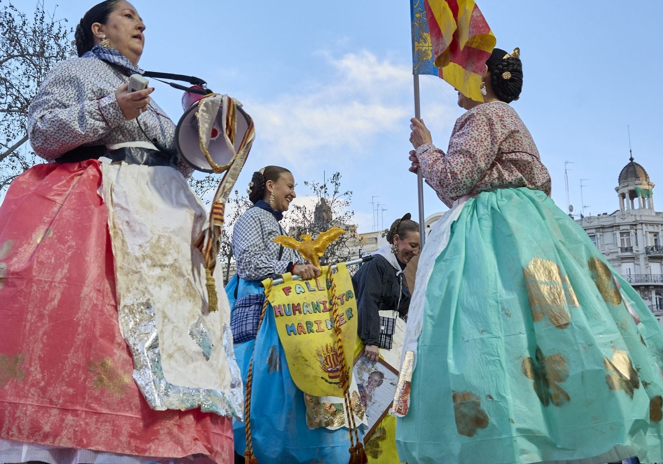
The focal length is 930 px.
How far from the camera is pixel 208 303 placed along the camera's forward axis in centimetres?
389

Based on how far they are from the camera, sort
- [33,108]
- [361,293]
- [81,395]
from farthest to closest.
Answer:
[361,293] > [33,108] > [81,395]

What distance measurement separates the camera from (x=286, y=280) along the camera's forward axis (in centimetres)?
565

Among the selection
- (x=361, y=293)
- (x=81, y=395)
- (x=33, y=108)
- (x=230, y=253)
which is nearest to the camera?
(x=81, y=395)

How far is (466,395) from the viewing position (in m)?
3.74

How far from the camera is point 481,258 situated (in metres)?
4.05

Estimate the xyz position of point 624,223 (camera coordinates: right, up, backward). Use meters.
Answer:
(21.92, 0.62, -70.45)

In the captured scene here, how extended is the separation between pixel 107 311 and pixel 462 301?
1.49 metres

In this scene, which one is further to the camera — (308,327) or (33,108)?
(308,327)

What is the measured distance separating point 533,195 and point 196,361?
5.67 ft

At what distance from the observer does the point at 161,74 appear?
13.6 feet

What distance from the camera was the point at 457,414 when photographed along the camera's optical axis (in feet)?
12.3

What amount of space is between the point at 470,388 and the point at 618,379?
22.7 inches

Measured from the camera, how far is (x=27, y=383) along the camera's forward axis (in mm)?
3246

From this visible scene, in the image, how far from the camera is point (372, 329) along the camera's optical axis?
6.40m

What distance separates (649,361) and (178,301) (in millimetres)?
1958

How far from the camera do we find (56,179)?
372 centimetres

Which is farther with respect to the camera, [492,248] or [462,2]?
[462,2]

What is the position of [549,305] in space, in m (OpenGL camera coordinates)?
(0.89, -0.30, -3.84)

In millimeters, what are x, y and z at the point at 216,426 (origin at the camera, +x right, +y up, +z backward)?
(-449, -761, -3649)

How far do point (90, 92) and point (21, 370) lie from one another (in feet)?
4.03

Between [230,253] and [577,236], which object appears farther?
[230,253]

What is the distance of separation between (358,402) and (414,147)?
1.78 m
